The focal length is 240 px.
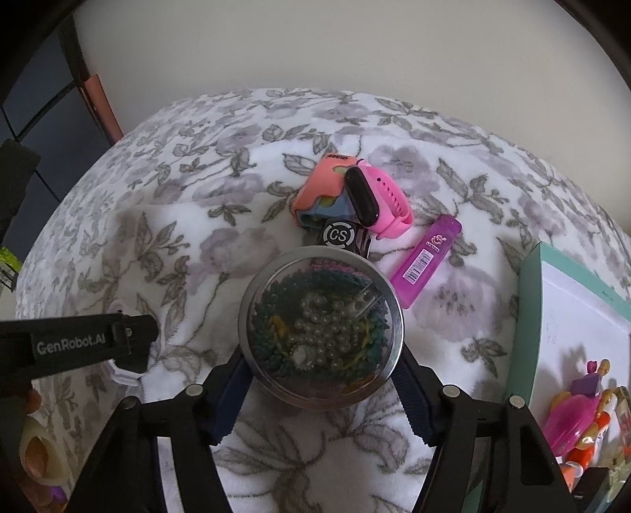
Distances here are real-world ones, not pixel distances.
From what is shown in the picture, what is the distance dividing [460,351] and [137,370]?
0.679 feet

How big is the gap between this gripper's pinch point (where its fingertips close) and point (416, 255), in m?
0.079

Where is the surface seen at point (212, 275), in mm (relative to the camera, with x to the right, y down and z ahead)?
(-76, -2, 162)

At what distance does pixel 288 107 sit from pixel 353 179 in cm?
24.8

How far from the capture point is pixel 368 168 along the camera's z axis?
161 mm

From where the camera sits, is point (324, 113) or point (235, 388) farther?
point (324, 113)

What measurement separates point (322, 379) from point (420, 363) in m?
0.063

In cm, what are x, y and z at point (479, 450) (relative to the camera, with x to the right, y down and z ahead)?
(9.2, 9.9, 9.0)

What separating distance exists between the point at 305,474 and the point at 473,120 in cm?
43.5

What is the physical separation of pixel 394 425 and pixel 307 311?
0.079 metres

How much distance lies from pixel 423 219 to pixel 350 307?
11.4 cm

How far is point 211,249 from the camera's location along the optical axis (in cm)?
17.3

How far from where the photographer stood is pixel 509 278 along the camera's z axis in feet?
0.453

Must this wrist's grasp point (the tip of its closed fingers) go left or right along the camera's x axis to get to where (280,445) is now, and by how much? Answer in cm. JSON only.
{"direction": "left", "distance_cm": 2.2}

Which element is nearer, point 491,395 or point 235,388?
point 235,388

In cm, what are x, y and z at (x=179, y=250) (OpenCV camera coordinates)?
(-11.6, -2.3, 17.6)

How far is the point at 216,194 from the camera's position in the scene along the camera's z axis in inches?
8.08

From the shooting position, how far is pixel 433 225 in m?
0.155

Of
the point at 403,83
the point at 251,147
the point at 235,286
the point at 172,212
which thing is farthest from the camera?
the point at 403,83

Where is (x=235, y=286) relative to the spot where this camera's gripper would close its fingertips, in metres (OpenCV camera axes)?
(-0.057, -0.031, 0.026)

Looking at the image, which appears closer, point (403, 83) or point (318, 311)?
point (318, 311)

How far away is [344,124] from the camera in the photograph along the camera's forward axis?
249 mm

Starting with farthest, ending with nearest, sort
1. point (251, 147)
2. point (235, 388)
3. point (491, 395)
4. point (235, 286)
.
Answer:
1. point (251, 147)
2. point (235, 286)
3. point (491, 395)
4. point (235, 388)

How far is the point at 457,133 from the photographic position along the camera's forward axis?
0.230m

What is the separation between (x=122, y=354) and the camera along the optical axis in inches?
4.37

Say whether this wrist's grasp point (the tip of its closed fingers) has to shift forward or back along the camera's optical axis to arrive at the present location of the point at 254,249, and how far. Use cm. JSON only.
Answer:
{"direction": "forward", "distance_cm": 4.0}

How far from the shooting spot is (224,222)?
0.605ft
